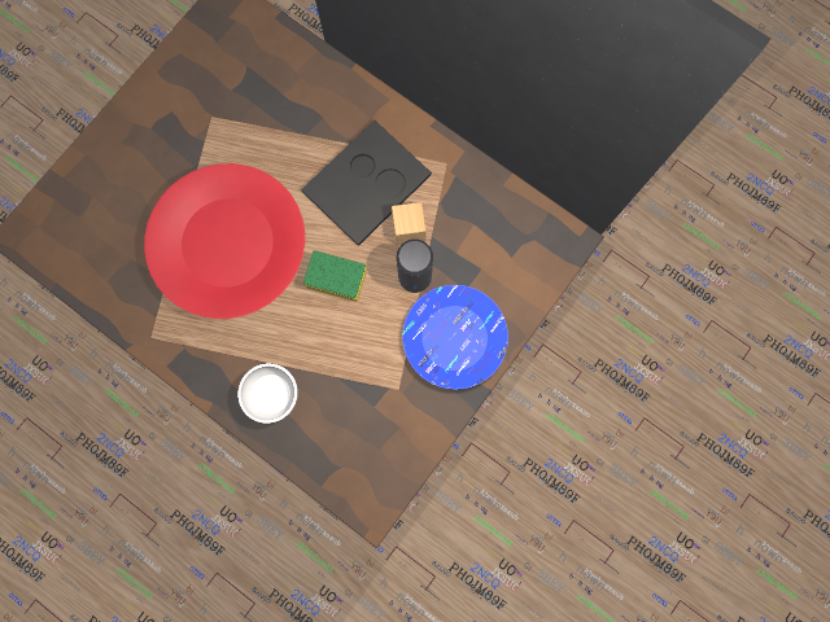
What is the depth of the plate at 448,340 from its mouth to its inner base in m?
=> 0.018
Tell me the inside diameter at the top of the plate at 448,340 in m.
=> 0.161
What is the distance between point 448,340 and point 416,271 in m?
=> 0.160
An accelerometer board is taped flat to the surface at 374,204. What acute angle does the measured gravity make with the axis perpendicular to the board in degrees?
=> 0
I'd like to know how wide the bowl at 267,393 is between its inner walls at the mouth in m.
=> 0.082
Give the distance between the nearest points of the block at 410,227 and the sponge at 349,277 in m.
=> 0.062
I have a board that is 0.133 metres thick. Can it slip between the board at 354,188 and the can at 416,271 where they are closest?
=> nope
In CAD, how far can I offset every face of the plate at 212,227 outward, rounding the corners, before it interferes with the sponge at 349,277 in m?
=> 0.015
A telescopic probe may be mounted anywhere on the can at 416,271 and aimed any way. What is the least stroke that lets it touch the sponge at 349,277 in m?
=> 0.051
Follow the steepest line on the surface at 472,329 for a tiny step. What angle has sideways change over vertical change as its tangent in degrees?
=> 90
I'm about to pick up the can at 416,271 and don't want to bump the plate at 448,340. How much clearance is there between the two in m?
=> 0.009
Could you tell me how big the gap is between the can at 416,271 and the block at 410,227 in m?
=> 0.029
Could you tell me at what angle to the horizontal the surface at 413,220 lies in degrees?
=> 0
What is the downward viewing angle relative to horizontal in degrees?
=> 80
